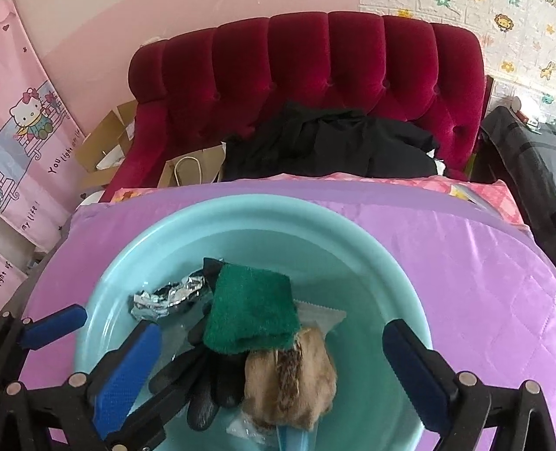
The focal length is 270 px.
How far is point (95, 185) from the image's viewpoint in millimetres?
832

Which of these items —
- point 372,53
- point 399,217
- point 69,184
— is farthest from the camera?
point 69,184

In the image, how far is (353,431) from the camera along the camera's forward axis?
0.150m

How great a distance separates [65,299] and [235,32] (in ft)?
2.765

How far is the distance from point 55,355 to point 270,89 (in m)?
0.853

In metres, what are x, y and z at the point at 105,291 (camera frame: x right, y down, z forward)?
(-0.150, 0.055, 0.194)

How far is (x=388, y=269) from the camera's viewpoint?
0.171m

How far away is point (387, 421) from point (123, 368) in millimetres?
153

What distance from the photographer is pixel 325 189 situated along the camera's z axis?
34.2 centimetres

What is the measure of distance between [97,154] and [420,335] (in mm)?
1247

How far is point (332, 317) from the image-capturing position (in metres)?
0.219

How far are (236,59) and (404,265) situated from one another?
0.777 m

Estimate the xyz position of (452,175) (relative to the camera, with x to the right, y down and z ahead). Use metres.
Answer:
(0.580, -0.178, 0.752)

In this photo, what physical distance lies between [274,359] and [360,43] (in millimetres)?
838

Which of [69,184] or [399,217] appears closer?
[399,217]

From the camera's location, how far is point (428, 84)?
65.9 centimetres

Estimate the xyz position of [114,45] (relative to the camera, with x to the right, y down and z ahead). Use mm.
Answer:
(-671, -771, 778)

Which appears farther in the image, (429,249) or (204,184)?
(204,184)

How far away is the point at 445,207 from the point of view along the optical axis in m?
0.293

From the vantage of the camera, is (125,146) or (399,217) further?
(125,146)

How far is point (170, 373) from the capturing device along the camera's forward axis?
6.44 inches

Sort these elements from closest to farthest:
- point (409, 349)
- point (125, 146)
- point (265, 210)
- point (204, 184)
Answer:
1. point (409, 349)
2. point (265, 210)
3. point (204, 184)
4. point (125, 146)

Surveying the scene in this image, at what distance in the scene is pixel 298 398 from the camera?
13.3 centimetres
